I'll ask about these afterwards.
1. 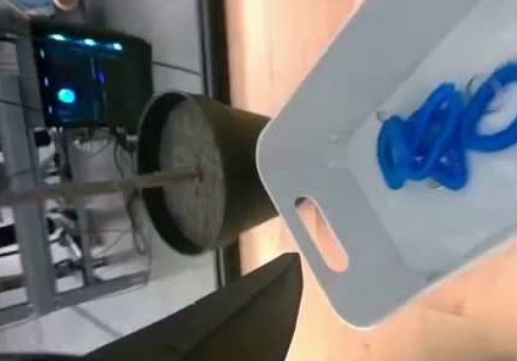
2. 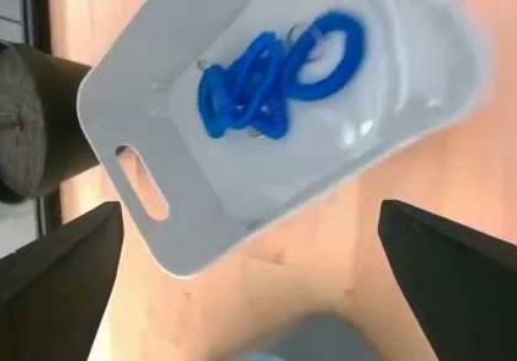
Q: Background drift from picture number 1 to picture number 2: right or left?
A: left
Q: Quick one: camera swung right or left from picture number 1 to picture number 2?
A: right
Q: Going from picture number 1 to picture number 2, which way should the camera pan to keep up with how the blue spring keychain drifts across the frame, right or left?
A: left
